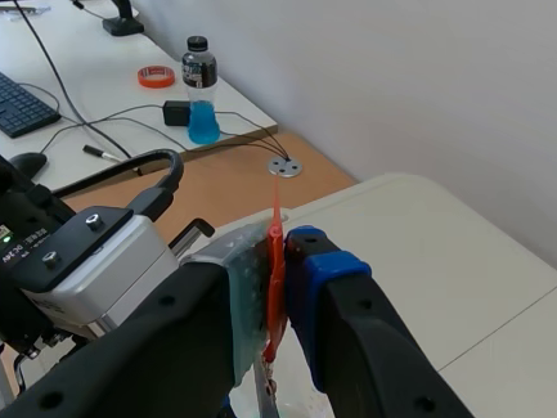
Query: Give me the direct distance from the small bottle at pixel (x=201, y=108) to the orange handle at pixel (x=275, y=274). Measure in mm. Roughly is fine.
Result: The small bottle at pixel (x=201, y=108) and the orange handle at pixel (x=275, y=274) sit about 1029mm from each other.
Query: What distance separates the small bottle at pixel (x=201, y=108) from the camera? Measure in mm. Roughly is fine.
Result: From where the picture was taken, the small bottle at pixel (x=201, y=108) is about 1112mm away.
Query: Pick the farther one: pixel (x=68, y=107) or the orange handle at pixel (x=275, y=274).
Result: Seen from the camera, of pixel (x=68, y=107) and the orange handle at pixel (x=275, y=274) the further one is pixel (x=68, y=107).
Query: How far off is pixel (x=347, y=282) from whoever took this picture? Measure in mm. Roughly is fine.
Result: The distance between the lens and pixel (x=347, y=282) is 98mm.
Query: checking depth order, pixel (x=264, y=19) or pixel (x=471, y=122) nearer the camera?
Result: In this photo, of pixel (x=264, y=19) and pixel (x=471, y=122), the one closer to the camera is pixel (x=471, y=122).
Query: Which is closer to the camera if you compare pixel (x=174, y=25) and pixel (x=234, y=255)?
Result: Of pixel (x=234, y=255) and pixel (x=174, y=25), the one nearer the lens is pixel (x=234, y=255).
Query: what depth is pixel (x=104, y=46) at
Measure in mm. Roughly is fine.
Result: The z-distance from the camera to pixel (x=104, y=46) is 1519mm.
